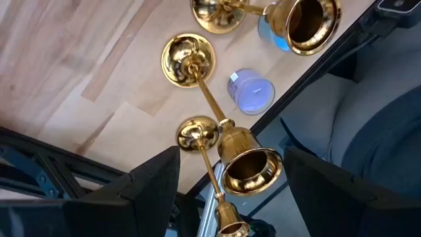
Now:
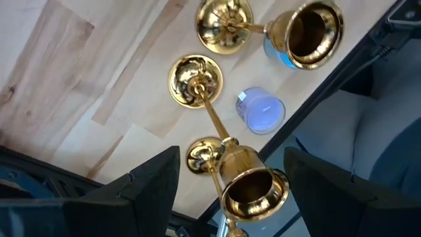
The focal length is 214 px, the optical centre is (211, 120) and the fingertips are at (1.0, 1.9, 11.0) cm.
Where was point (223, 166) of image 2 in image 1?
[221, 146]
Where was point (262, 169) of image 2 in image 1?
[258, 149]
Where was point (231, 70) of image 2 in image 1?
[224, 49]
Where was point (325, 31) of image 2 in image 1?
[323, 19]
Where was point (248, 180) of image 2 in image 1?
[245, 159]
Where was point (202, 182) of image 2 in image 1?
[191, 159]
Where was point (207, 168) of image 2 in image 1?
[197, 146]
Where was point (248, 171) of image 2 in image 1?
[247, 152]
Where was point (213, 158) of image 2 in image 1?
[203, 136]
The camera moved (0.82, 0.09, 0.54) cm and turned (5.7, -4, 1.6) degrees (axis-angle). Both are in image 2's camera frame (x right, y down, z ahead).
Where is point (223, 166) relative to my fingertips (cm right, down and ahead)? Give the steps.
In image 1: (221, 146)
Lens distortion: small
Corrected for the turn = (221, 146) rotated by (-5.7, 4, -1.6) degrees = (237, 168)
Parallax in x = 237 - 223 = 14 px
Pixels from centre = 237 - 211 = 26 px
Depth = (focal length · move right - pixels from centre · move ahead) / parallax = (214 · 0.82 - 26 · 0.54) / 14 = (175.48 - 14.04) / 14 = 161.44 / 14 = 11.5 cm
Right of the camera = (x - centre x) · depth / focal length = (223 - 211) · 11.5 / 214 = 0.6 cm
Down from the camera = (y - centre y) · depth / focal length = (166 - 120) · 11.5 / 214 = 2.5 cm
Offset = (right, down, depth) - fingertips = (0.6, 2.5, 11.5) - (1.0, 1.9, 11.0) = (-0.4, 0.6, 0.5) cm
Between the fingers? yes
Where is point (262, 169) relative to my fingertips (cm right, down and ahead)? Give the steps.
In image 1: (258, 149)
Lens distortion: small
Corrected for the turn = (258, 149) rotated by (-5.7, 4, -1.6) degrees = (276, 170)
Parallax in x = 276 - 262 = 14 px
Pixels from centre = 276 - 211 = 65 px
Depth = (focal length · move right - pixels from centre · move ahead) / parallax = (214 · 0.82 - 65 · 0.54) / 14 = (175.48 - 35.1) / 14 = 140.38 / 14 = 10.0 cm
Right of the camera = (x - centre x) · depth / focal length = (262 - 211) · 10.0 / 214 = 2.4 cm
Down from the camera = (y - centre y) · depth / focal length = (169 - 120) · 10.0 / 214 = 2.3 cm
Offset = (right, down, depth) - fingertips = (2.4, 2.3, 10.0) - (1.0, 1.9, 11.0) = (1.4, 0.4, -1.0) cm
Between the fingers? yes
